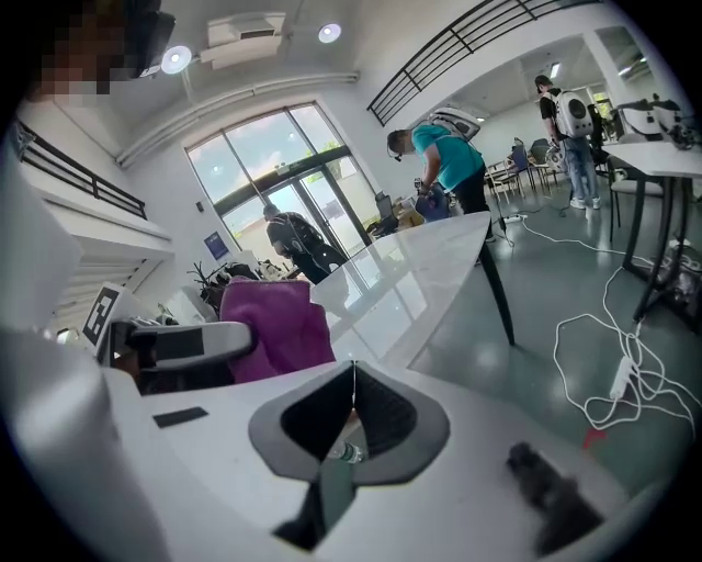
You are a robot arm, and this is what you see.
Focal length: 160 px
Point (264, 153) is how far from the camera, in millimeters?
2998

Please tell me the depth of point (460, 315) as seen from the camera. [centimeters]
108.7

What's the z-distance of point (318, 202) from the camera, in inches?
144.1

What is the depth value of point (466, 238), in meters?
0.403

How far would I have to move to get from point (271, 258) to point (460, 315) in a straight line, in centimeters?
339.7

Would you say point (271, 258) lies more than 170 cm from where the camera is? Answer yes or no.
yes

